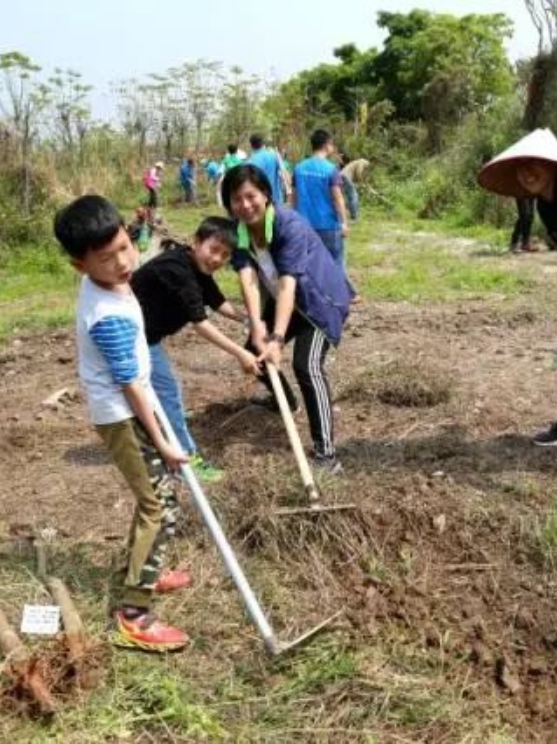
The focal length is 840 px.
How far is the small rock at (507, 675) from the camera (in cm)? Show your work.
Edges: (497, 658), (516, 694)
True size: about 13.0 cm
Apparent size = sqrt((516 - 497)^2 + (694 - 658)^2) = 41 px
Depth = focal length * true size / apparent size = 840 * 13.0 / 41 = 266.3 cm
